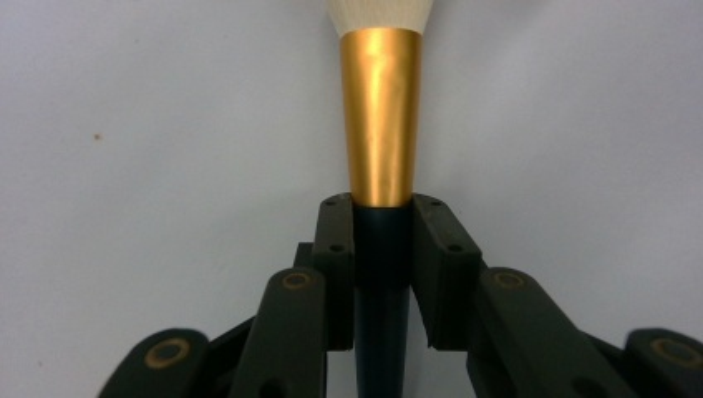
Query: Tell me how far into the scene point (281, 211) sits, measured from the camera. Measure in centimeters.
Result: 12.1
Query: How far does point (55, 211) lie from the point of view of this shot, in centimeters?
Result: 12.2
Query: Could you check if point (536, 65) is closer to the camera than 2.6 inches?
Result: no
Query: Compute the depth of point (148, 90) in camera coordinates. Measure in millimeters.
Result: 120
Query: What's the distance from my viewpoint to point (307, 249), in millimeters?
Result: 87
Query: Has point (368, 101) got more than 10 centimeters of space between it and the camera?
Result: no
